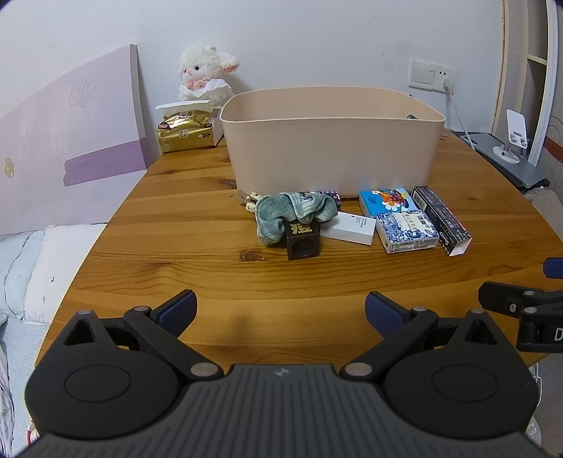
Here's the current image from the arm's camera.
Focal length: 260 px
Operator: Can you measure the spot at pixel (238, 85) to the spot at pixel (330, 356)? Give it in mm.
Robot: 706 millimetres
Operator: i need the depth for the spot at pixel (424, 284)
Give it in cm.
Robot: 23 centimetres
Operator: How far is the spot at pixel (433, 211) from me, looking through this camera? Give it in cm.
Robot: 28 centimetres
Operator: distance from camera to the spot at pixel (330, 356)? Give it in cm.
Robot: 19 centimetres
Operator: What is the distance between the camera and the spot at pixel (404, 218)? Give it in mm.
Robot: 275 millimetres
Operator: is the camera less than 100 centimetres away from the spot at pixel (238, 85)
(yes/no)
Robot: Yes
